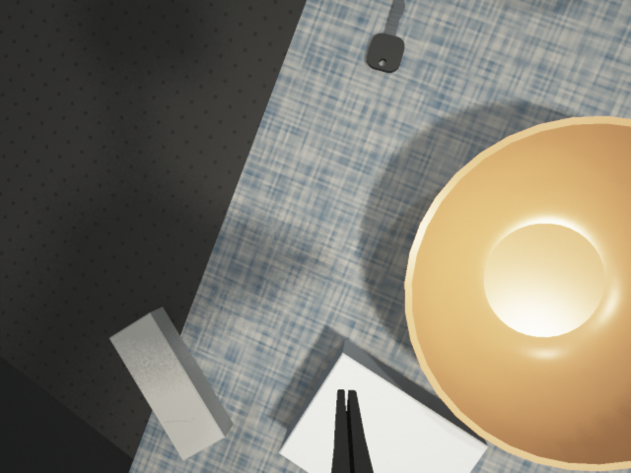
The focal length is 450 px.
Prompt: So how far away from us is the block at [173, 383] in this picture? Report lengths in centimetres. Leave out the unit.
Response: 24.9

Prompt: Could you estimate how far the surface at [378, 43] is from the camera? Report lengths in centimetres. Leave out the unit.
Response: 23.8

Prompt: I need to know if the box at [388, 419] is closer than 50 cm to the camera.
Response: Yes

